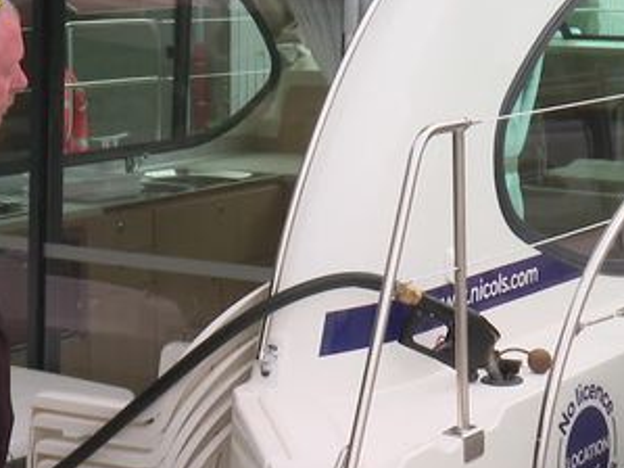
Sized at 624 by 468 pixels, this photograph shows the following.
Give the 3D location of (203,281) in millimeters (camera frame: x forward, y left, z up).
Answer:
(8983, 281, -121)

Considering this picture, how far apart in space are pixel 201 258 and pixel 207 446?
5.00 ft

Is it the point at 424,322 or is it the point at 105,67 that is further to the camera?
the point at 105,67

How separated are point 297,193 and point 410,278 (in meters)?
0.36

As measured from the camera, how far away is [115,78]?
9278mm

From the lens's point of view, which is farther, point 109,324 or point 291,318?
point 109,324

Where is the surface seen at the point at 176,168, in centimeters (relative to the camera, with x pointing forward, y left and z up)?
(922, 36, 17)

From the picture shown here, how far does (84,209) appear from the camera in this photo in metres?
9.33

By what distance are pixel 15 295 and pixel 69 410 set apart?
1753 millimetres

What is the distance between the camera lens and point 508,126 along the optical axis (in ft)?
27.7

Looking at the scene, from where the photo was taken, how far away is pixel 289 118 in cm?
898

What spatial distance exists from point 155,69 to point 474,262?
1.34 meters

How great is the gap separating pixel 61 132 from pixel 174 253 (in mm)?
449

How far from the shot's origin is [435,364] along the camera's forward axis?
8013 millimetres

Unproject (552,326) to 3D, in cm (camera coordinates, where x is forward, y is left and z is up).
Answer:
(866, -60, -23)

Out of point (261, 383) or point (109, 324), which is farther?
point (109, 324)

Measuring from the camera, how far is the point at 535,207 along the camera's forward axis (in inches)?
344

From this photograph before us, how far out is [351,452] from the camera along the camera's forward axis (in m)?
6.46

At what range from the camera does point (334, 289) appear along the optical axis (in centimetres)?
751

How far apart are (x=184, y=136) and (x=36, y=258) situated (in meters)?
0.54

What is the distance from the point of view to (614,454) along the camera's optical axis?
8324 millimetres
